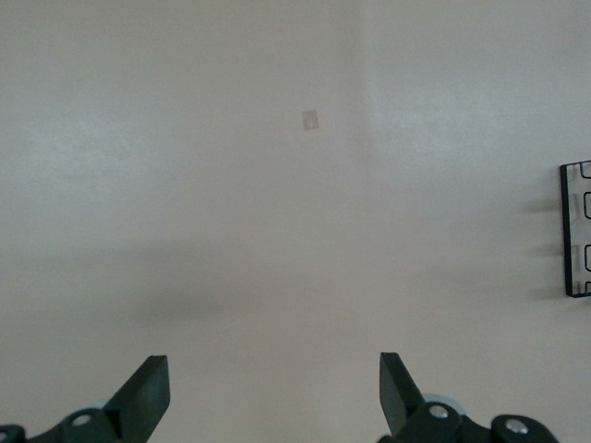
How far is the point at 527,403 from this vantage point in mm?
630

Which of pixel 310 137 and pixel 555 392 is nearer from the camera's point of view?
pixel 310 137

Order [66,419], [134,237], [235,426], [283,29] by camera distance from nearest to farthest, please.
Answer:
1. [66,419]
2. [283,29]
3. [134,237]
4. [235,426]

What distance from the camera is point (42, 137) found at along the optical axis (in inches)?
22.18

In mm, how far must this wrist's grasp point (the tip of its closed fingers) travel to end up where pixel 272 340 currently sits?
465

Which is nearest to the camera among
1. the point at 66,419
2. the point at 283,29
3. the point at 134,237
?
the point at 66,419

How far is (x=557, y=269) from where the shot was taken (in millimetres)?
601

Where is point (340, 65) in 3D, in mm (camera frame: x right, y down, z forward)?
(66, -251, 557)

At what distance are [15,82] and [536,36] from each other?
816 mm

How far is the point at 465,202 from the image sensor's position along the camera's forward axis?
586 millimetres

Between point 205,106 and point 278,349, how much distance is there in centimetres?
41.8

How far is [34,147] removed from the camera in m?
0.565

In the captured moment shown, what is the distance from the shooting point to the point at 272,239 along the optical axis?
23.16 inches

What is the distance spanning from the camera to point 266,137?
1.865ft

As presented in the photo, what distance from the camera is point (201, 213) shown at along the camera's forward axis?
0.582 meters

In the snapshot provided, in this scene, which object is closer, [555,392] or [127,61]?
[127,61]

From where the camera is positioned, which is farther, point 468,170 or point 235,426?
point 235,426

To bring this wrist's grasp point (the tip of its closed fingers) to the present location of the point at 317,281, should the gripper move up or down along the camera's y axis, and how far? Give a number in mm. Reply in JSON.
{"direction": "down", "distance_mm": 30}

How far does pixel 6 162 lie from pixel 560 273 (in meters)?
0.930

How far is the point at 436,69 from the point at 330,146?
0.205m

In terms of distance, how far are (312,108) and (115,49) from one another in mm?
318

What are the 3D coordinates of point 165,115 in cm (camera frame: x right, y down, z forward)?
(-20.9, -17.3, 56.2)

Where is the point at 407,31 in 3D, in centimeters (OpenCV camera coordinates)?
(17.0, -30.2, 55.3)

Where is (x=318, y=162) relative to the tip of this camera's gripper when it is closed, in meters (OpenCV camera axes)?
(0.042, -0.163, 0.410)

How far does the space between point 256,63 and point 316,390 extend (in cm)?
55.4

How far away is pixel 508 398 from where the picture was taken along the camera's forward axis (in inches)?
24.74

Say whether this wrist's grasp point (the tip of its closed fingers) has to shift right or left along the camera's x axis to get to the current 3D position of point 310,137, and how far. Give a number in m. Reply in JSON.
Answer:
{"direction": "right", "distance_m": 0.030}
